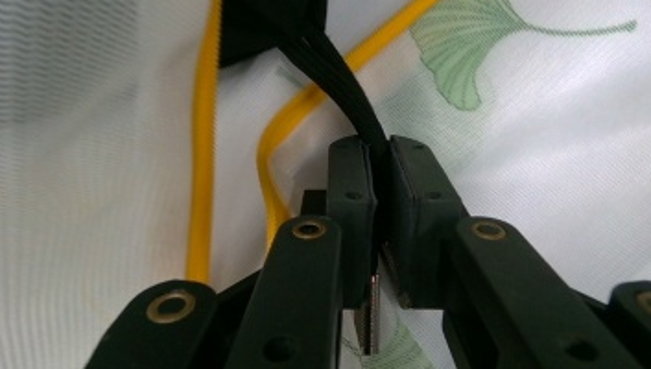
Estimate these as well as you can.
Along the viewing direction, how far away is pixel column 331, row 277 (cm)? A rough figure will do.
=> 6 centimetres
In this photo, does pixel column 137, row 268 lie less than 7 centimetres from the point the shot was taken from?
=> No
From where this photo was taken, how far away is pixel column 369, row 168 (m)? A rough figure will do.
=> 0.09 metres
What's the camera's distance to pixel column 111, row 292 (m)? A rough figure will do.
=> 0.11 metres
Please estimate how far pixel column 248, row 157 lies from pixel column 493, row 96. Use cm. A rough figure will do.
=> 7 centimetres
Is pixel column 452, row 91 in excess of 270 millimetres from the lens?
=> No
